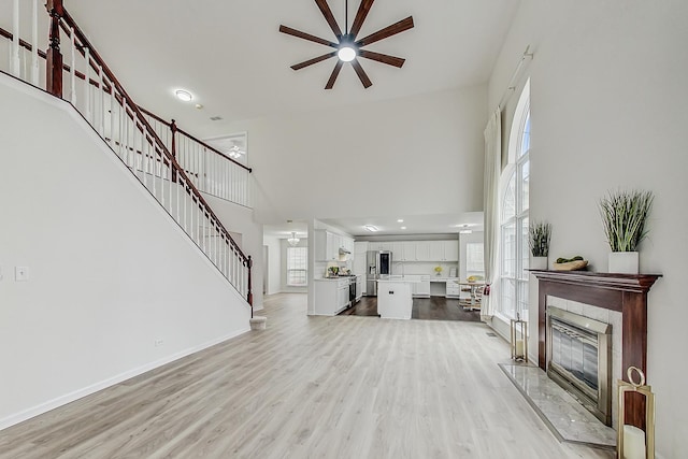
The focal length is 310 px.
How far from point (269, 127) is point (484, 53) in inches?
191

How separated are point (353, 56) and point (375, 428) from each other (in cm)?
394

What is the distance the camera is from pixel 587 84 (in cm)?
261

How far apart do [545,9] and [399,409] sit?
14.5 feet

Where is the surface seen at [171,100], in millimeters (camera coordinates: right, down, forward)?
(-3899, -2915, 6973)

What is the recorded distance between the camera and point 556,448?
2.10m

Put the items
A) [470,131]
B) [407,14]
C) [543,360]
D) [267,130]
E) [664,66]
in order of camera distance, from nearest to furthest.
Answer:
[664,66]
[543,360]
[407,14]
[470,131]
[267,130]

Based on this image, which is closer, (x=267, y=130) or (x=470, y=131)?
(x=470, y=131)

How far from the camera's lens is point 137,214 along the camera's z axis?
3.56m

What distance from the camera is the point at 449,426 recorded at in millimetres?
2416

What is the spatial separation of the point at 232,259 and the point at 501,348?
472 cm

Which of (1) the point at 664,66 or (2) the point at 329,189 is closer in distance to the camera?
(1) the point at 664,66

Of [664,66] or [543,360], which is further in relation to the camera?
[543,360]

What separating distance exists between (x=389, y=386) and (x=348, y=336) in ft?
6.85

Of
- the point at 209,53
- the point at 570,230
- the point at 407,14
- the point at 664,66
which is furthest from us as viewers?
the point at 209,53

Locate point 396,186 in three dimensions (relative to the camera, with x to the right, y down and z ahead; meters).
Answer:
(1.13, -0.93, 6.70)

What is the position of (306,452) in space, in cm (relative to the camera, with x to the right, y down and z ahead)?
(-25, 150, 208)

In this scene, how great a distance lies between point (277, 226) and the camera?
27.2ft

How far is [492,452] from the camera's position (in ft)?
6.84

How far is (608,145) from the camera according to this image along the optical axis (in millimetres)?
2316

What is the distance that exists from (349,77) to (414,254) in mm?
6915

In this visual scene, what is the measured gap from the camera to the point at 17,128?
254 cm

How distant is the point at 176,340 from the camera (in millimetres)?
4062
